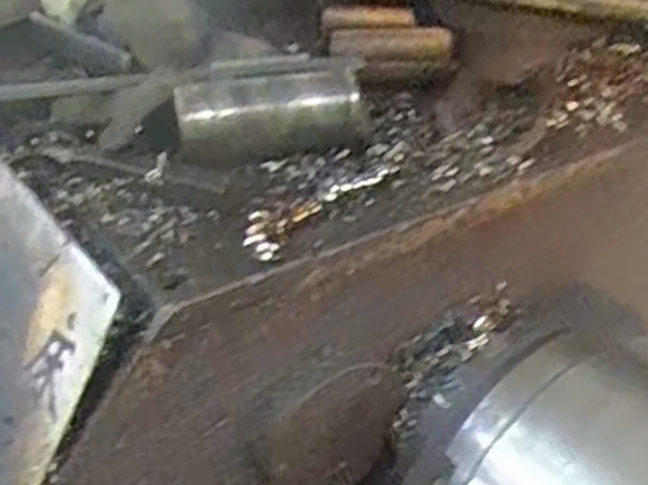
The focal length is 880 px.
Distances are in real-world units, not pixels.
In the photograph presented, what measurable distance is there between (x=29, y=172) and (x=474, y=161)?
266 millimetres

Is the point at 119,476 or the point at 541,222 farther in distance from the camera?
the point at 541,222

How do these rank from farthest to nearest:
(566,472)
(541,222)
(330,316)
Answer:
(541,222), (330,316), (566,472)

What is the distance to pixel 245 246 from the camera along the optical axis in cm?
44.1

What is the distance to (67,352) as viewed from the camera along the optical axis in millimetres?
415

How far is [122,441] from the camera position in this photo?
433mm

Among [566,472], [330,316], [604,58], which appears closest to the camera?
[566,472]

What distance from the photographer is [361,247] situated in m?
0.47

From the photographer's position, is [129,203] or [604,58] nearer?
[129,203]

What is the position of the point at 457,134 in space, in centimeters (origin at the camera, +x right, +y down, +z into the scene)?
(8.2, -6.7, 54.0)

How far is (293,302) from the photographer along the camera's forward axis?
45.5cm

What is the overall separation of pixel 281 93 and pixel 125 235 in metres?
0.13

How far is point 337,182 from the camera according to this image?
1.642 feet

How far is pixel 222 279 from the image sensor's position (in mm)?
431

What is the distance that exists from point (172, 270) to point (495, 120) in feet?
0.77

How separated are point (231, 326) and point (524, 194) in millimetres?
199

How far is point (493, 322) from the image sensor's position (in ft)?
1.71

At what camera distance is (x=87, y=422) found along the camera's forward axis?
41.7cm

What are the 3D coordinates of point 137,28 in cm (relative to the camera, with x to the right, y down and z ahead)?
(-13.1, -15.0, 61.0)

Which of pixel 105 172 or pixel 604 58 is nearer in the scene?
pixel 105 172

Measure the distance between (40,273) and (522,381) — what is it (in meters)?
0.26

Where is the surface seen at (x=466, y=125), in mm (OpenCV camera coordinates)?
(88, -73, 545)

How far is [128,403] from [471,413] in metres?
0.18
